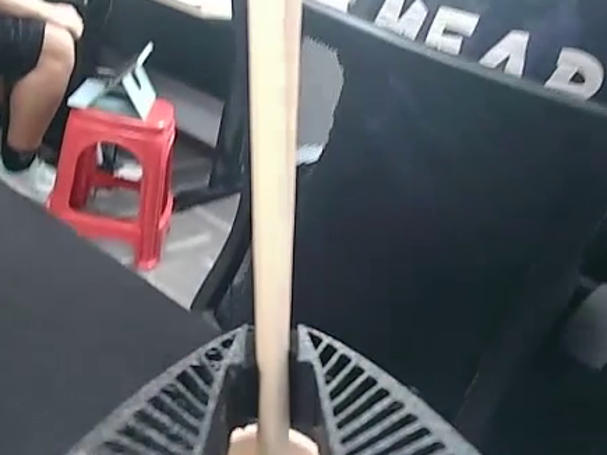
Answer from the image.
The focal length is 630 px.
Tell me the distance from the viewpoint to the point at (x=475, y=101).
53.7cm.
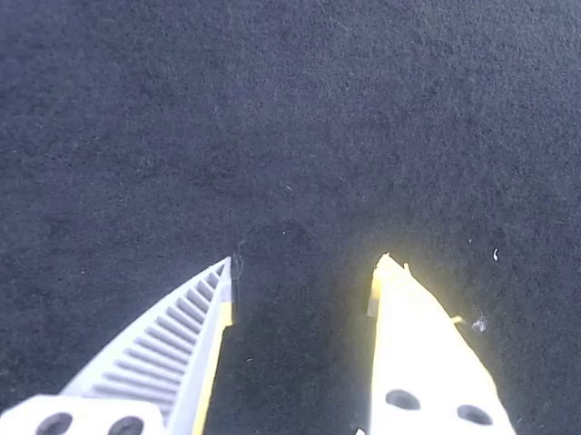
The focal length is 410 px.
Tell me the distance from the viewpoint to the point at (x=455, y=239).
20.2cm.
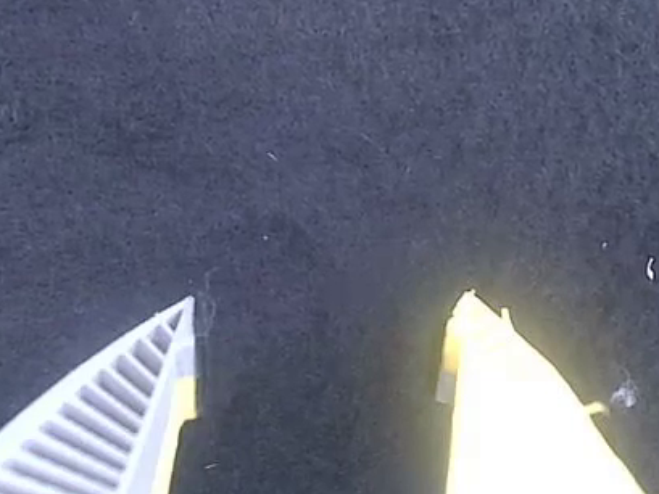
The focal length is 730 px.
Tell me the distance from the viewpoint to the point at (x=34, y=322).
15.0cm.
